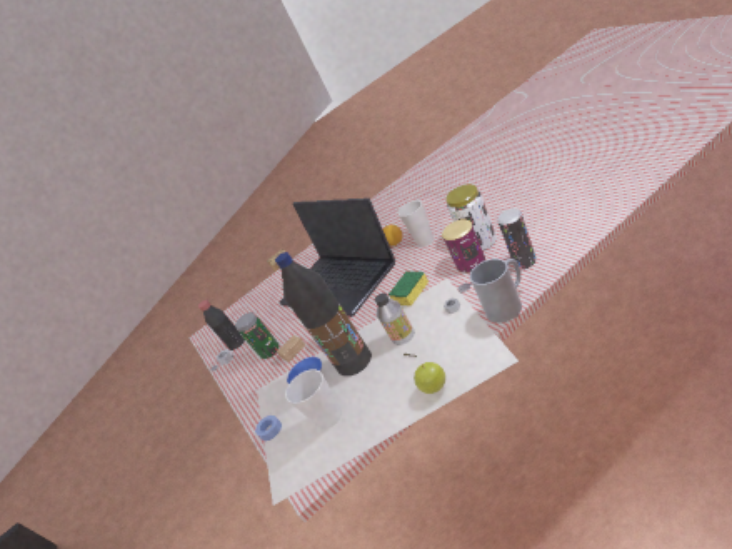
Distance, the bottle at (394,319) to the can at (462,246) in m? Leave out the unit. 0.24
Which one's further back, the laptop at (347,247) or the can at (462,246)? laptop
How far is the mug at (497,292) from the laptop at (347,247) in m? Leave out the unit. 0.60
